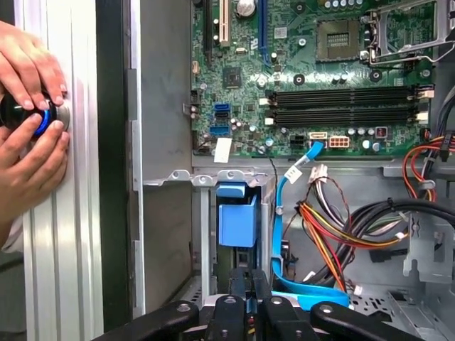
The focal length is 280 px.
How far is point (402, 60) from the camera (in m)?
0.264
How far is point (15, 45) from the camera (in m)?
0.334
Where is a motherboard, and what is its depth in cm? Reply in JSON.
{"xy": [293, 74], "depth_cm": 29.9}
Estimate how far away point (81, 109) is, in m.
0.378
